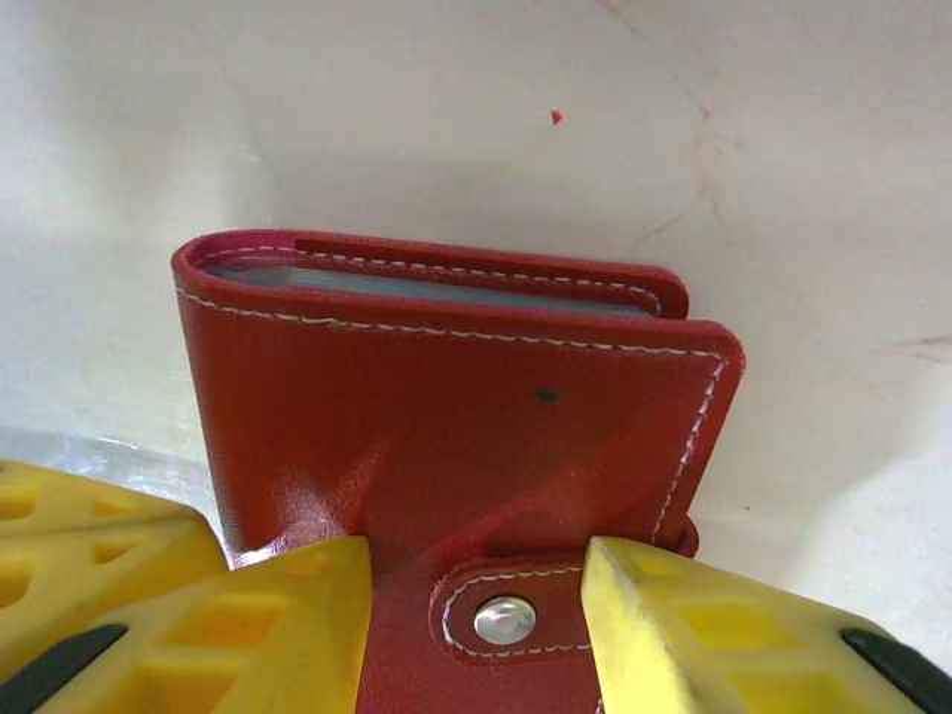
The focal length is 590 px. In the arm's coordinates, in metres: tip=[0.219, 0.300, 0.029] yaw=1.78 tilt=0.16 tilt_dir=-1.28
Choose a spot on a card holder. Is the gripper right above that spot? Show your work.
Card holder: at (446, 430)
Spot straight below the gripper: (481, 565)
Error right in the picture ~ -0.004 m
Error up in the picture ~ 0.028 m
Picture right, in the arm's axes = (cos(yaw), sin(yaw)) = (cos(1.78), sin(1.78)) = (-0.208, 0.978)
Picture up, in the arm's axes = (-sin(yaw), cos(yaw)) = (-0.978, -0.208)
Move = error right * picture right + error up * picture up = -0.004 * (-0.208, 0.978) + 0.028 * (-0.978, -0.208) = (-0.027, -0.010) m
New position = tip + move = (0.219, 0.300) + (-0.027, -0.010) = (0.192, 0.290) m
Distance to move = sqrt((-0.027)**2 + (-0.010)**2) = 0.029 m
Lined up (within 0.02 m)? 0.029 >= 0.02, so no
